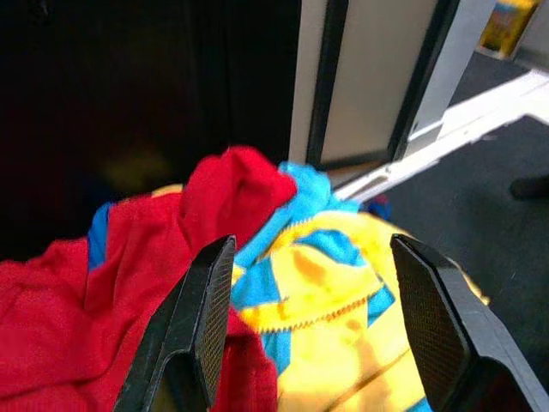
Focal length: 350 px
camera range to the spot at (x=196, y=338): 7.1 centimeters
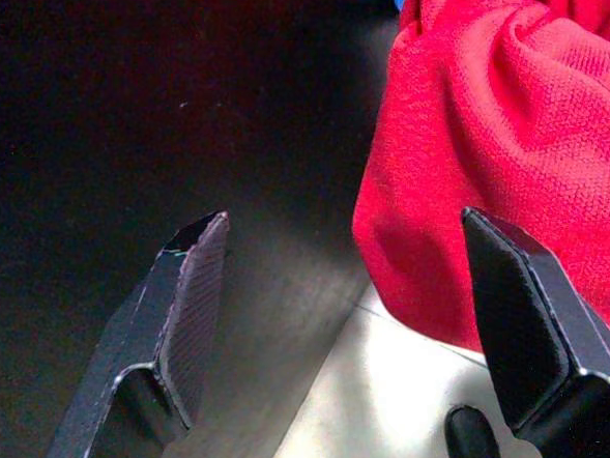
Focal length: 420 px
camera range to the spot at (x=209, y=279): 9.3 centimeters
